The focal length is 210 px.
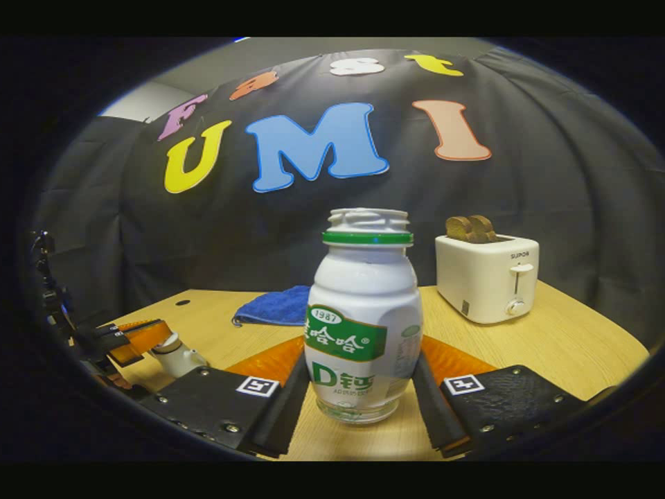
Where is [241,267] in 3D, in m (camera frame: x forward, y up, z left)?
(0.596, -0.058, 0.280)

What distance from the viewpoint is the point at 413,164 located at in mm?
436

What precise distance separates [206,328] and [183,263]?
0.43 m

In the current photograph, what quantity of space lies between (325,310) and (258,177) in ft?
1.75

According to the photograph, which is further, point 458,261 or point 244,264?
point 244,264

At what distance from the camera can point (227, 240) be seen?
0.58 m

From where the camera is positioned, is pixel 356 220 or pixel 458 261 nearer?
pixel 356 220

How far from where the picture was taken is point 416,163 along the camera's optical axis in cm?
43.3

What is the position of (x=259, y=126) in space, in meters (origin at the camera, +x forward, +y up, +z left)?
(0.472, 0.415, 0.220)

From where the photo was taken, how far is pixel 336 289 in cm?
8.7

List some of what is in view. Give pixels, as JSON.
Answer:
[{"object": "white water bottle", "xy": [364, 314]}, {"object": "white teapot", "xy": [179, 358]}]

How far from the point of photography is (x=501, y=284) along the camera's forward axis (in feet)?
0.77

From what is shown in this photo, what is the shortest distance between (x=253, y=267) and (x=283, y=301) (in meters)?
0.21

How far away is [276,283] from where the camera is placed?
0.58 metres

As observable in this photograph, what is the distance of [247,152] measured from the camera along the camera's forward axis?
1.634ft

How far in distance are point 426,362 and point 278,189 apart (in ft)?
1.72

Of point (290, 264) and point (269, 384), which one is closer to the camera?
point (269, 384)

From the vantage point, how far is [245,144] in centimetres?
49.2
